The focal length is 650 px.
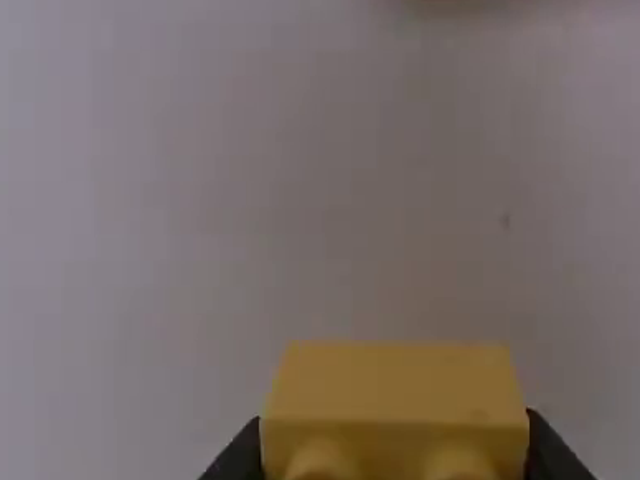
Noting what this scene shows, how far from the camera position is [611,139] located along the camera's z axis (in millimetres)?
109

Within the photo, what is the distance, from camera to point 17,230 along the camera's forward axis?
14.1 cm

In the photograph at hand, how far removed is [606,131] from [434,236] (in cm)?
3.7

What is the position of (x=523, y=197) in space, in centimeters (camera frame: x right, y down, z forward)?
(3.8, -0.8, 11.6)

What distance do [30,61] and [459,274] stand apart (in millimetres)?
91

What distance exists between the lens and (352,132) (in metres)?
0.12

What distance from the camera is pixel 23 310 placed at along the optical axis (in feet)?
0.48

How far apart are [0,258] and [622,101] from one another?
0.422ft

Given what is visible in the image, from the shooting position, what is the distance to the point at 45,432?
0.16 meters

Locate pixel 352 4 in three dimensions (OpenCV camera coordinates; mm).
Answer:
(6, -41, 110)

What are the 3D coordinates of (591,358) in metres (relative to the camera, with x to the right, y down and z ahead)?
(0.055, 0.024, 0.125)

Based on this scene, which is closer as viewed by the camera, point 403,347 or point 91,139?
point 403,347

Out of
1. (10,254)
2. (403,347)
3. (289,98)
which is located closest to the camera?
(403,347)

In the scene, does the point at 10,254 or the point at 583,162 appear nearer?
the point at 583,162

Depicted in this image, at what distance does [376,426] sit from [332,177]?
0.06 m

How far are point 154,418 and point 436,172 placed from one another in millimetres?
86

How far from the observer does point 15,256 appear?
5.63 inches

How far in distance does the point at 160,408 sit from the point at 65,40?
81 millimetres

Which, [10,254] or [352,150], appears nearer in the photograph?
[352,150]

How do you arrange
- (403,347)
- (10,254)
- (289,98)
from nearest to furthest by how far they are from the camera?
1. (403,347)
2. (289,98)
3. (10,254)

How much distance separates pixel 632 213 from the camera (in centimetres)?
11.3

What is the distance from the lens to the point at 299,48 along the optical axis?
0.376ft

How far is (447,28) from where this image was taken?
4.26 inches
